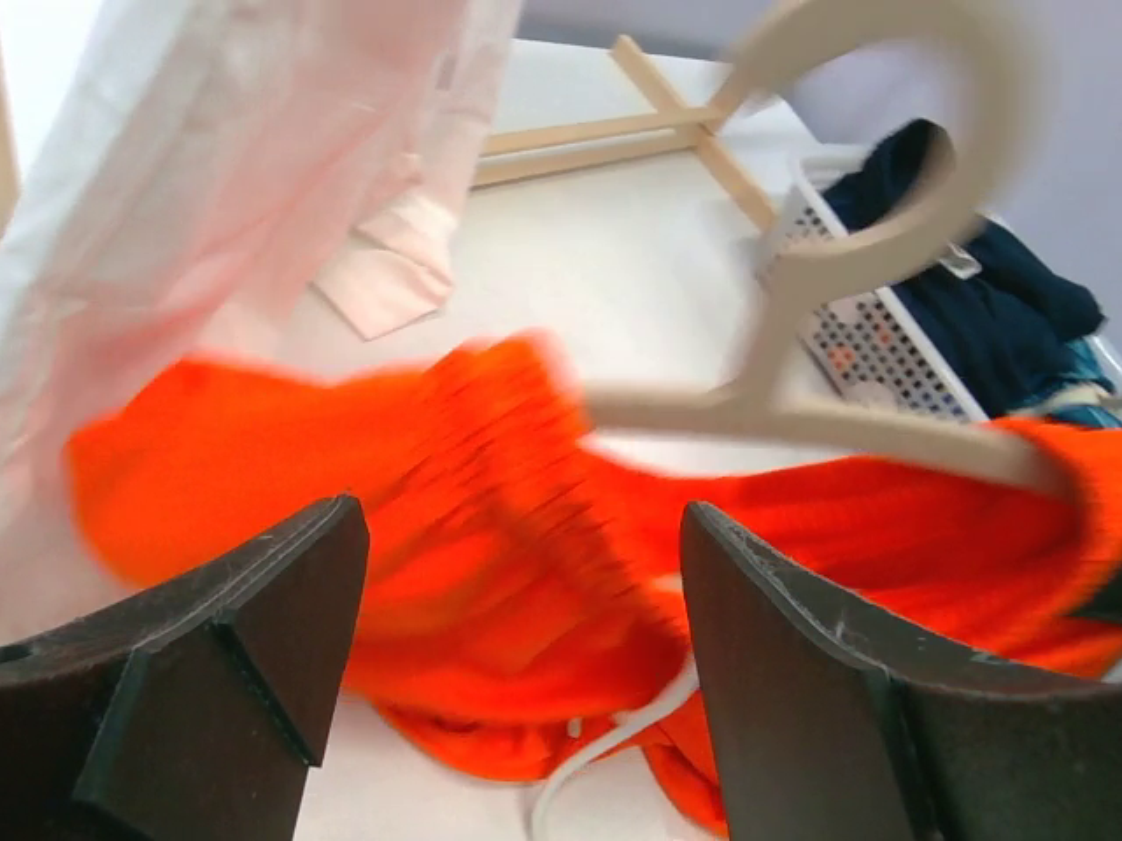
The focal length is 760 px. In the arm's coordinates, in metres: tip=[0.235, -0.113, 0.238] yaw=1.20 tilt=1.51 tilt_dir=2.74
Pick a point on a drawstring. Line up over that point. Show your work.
Drawstring: at (591, 754)
Going straight down, the gripper lands at: (306, 752)
Offset right in the image ≈ 0.131 m
Offset up in the image ≈ 0.009 m
Image right, in the arm's axes = (cos(yaw), sin(yaw)) = (cos(1.20), sin(1.20)) = (0.362, 0.932)
Image up, in the arm's axes = (-sin(yaw), cos(yaw)) = (-0.932, 0.362)
Move = offset right * image right + offset up * image up = 0.131 * (0.362, 0.932) + 0.009 * (-0.932, 0.362) = (0.039, 0.125) m
Target = tip + move = (0.235, -0.113) + (0.039, 0.125) = (0.274, 0.012) m
Distance to move = sqrt(0.039^2 + 0.125^2) = 0.131 m
Lined up to begin with (within 0.02 m)? 0.131 >= 0.02, so no
